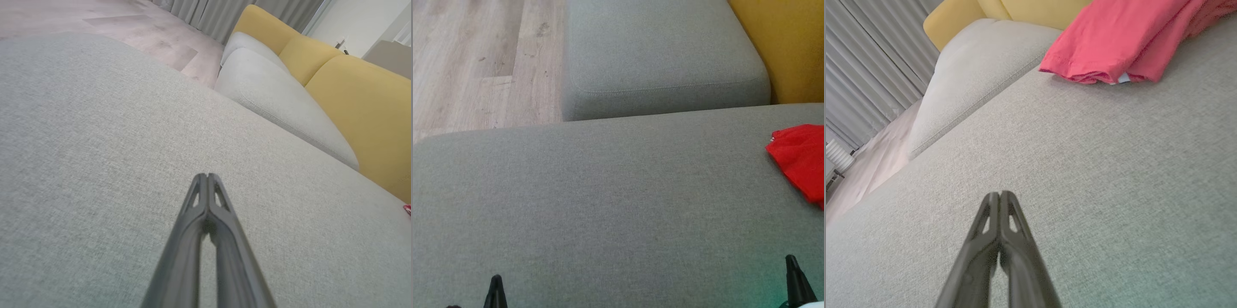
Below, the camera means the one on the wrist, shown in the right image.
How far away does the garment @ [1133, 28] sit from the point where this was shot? around 233 mm
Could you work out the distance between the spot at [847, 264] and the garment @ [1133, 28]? around 394 mm
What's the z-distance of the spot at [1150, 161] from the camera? around 178 mm
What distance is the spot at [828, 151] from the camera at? around 2812 mm
